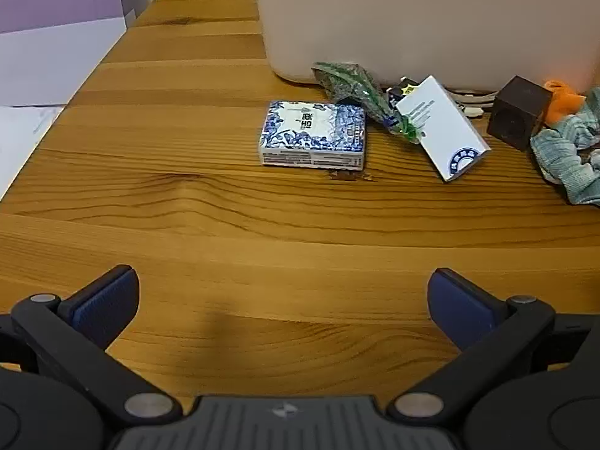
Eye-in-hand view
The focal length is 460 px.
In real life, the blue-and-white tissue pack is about 6.4 centimeters long.
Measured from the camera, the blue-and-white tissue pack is 28.4 centimeters away.
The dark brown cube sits 27.9 centimeters from the camera.
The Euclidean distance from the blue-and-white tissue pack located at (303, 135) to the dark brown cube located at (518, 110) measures 14.6 centimeters.
